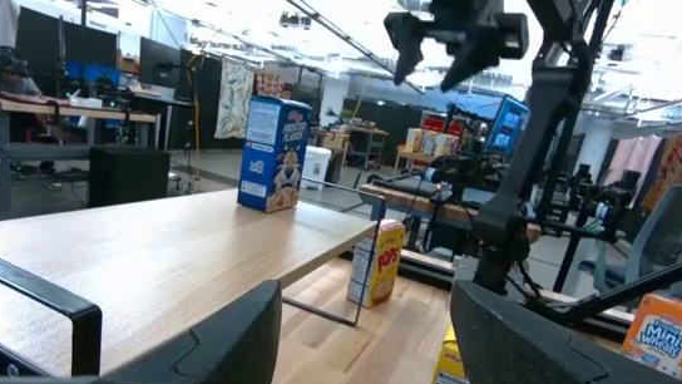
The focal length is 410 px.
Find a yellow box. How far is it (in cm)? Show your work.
Location: (377, 275)
Opposite edges: (368, 306), (383, 221)
Size in pixels = sqrt((383 - 368)^2 + (306 - 221)^2) = 86 px
Actual size: about 13.1 cm
Distance = focal length * actual size / size in pixels = 410 * 13.1 / 86 = 62.5 cm
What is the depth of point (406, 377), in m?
0.459
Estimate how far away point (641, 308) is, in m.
0.518
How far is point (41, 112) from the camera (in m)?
2.721
